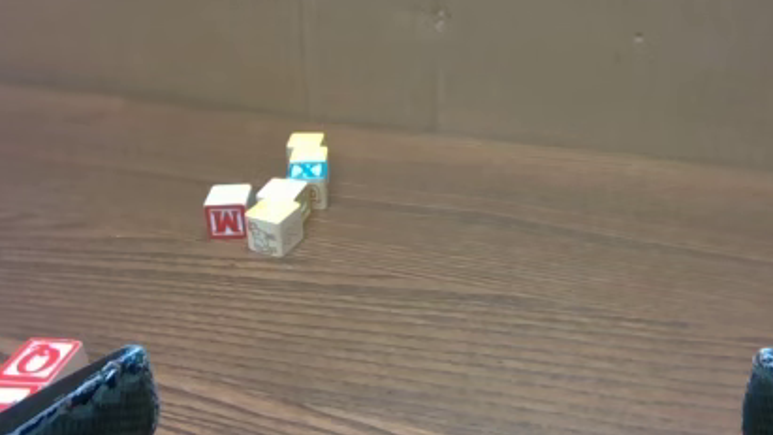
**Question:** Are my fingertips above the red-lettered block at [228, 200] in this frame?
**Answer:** no

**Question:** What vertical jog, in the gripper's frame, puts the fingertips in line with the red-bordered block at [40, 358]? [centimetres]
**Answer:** 14.8 centimetres down

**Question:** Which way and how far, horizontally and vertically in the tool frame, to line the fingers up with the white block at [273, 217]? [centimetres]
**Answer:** 12.5 centimetres to the left / 14.8 centimetres down

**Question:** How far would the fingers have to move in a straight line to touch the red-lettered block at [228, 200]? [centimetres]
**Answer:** about 39.4 centimetres

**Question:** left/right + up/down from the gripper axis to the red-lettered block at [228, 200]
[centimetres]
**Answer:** 16.4 centimetres to the left / 14.6 centimetres down

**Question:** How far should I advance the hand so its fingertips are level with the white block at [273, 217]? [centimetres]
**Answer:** about 30.4 centimetres

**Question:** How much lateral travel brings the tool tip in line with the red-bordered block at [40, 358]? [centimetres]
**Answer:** 20.6 centimetres to the left

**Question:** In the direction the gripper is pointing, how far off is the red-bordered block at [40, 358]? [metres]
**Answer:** about 0.163 metres

